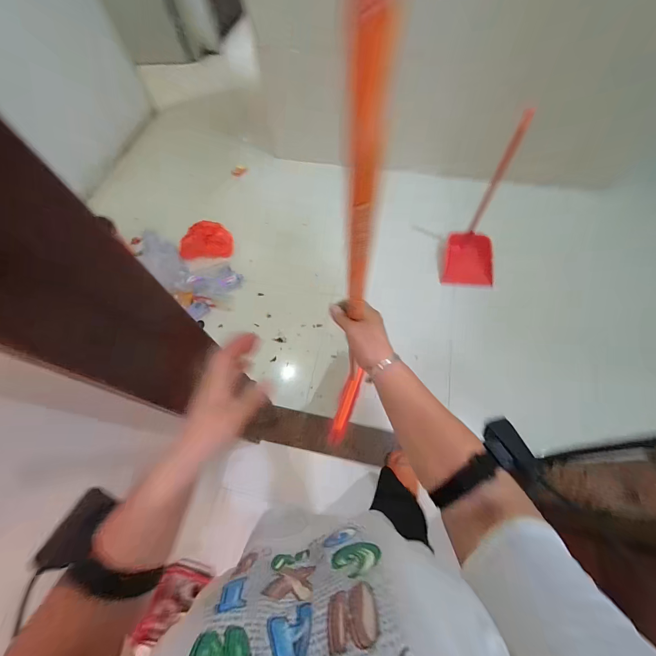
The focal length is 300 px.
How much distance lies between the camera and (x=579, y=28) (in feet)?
2.912

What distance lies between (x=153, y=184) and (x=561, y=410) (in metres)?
2.406

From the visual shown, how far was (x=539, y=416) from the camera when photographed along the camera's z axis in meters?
1.086

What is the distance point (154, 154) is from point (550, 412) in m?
2.463

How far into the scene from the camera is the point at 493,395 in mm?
1254

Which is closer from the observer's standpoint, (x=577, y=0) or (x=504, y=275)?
(x=577, y=0)

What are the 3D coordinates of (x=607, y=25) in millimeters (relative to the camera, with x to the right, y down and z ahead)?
(767, -830, 829)

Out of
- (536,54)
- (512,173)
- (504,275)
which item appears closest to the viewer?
(536,54)

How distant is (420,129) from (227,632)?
1602 millimetres

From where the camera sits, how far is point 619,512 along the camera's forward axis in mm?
755

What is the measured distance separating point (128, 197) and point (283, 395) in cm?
151.2

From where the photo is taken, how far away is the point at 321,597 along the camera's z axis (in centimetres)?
21.9

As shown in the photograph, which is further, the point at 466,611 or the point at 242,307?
the point at 242,307

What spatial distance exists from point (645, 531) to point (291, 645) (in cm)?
90.9

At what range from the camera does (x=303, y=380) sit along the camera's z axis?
1384mm

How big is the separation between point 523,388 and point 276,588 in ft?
3.993

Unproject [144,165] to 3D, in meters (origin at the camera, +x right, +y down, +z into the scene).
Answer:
(-1.153, -1.021, 1.895)

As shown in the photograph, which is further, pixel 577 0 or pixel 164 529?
pixel 577 0

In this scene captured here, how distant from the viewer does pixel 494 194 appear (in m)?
1.335

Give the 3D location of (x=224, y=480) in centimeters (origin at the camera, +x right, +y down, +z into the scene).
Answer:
(-40.7, 60.1, 119.1)

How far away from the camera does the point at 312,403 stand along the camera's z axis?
135.3cm

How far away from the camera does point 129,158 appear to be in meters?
1.877

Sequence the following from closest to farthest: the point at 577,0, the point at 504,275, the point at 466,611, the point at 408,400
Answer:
the point at 466,611, the point at 408,400, the point at 577,0, the point at 504,275
